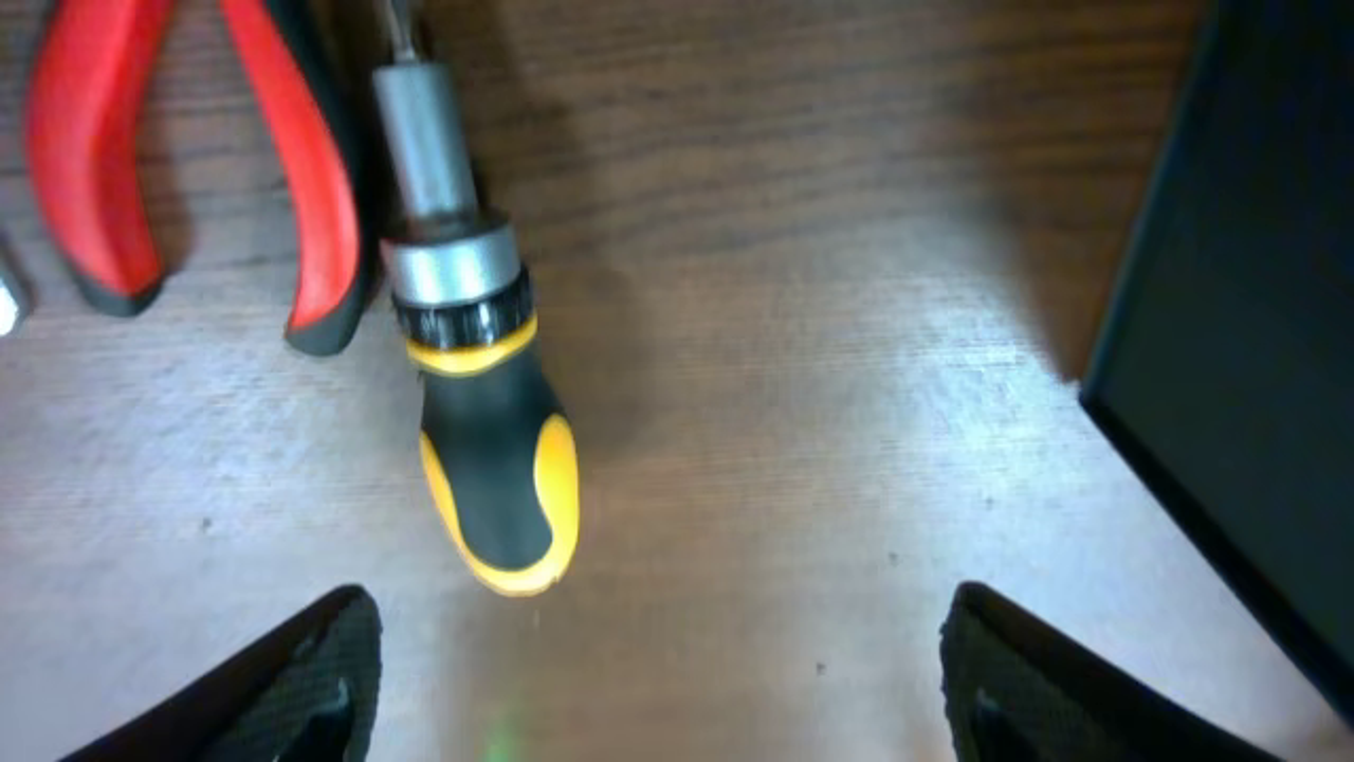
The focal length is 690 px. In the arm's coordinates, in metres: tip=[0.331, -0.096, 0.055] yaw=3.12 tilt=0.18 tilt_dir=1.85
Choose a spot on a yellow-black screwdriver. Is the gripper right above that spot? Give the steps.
Yellow-black screwdriver: at (500, 458)
Going straight down, the gripper lands at: (659, 351)
Gap right in the picture ≈ -0.029 m
Gap up in the picture ≈ 0.000 m
Picture right, in the arm's axes = (cos(yaw), sin(yaw)) = (cos(3.12), sin(3.12)) = (-1.000, 0.022)
Picture up, in the arm's axes = (-sin(yaw), cos(yaw)) = (-0.022, -1.000)
Move = gap right × picture right + gap up × picture up = -0.029 × (-1.000, 0.022) + 0.000 × (-0.022, -1.000) = (0.029, -0.001) m
Goal = tip + move = (0.331, -0.096) + (0.029, -0.001) = (0.360, -0.097) m
Distance to move = √(0.029² + (-0.001)²) = 0.029 m
Lined up (within 0.02 m)? 0.029 ≥ 0.02, so no
